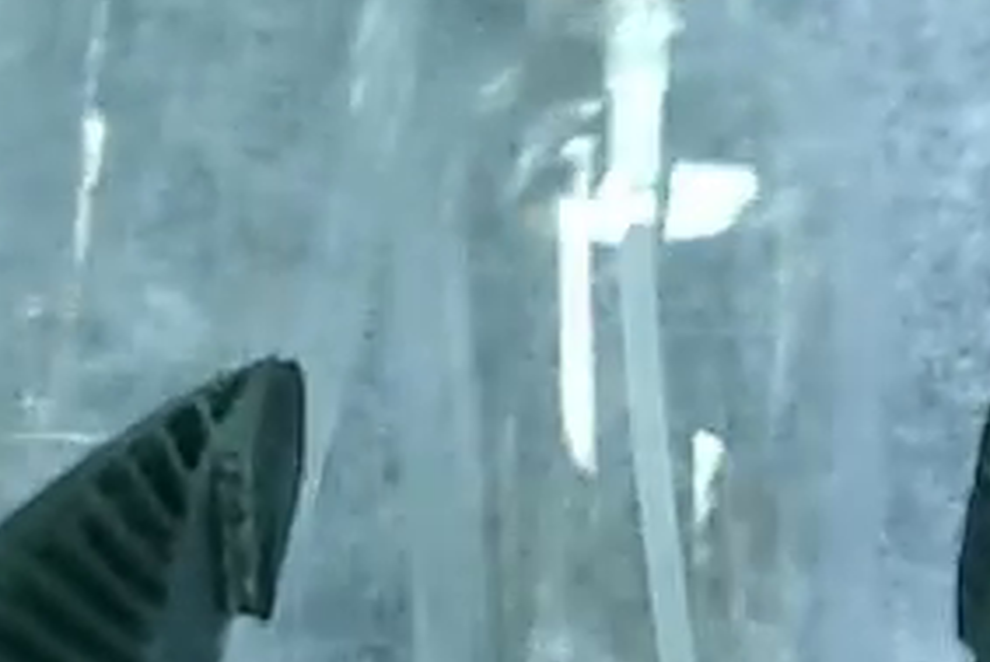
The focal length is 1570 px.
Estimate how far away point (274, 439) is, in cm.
11.6
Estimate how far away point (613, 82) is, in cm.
14.9
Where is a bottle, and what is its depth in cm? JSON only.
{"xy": [634, 352], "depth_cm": 15.8}
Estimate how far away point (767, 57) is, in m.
0.149
